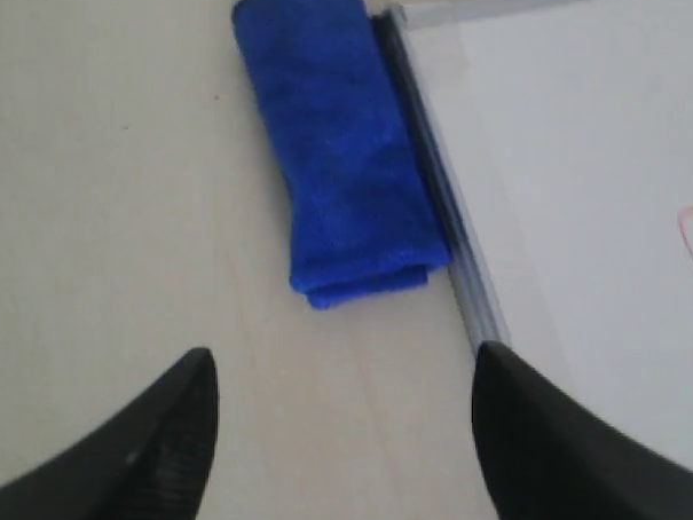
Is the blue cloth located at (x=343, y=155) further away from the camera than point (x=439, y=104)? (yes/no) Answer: no
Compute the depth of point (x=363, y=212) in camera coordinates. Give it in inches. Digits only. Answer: 9.3
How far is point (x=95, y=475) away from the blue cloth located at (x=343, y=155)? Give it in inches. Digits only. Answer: 7.2
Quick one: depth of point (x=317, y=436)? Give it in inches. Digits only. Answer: 10.2
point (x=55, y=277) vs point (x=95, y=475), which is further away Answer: point (x=55, y=277)
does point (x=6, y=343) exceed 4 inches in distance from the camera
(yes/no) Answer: yes
